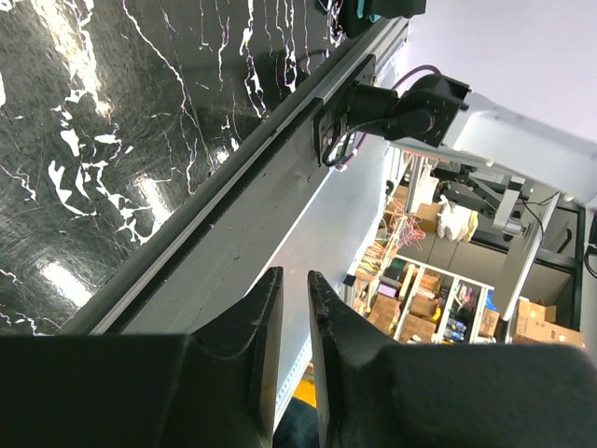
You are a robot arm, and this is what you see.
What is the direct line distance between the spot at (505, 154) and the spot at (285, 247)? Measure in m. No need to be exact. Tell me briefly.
Approximately 0.29 m.
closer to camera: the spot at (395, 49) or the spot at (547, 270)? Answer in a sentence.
That's the spot at (395, 49).
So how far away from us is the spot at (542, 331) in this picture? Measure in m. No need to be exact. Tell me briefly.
3.57 m from the camera.
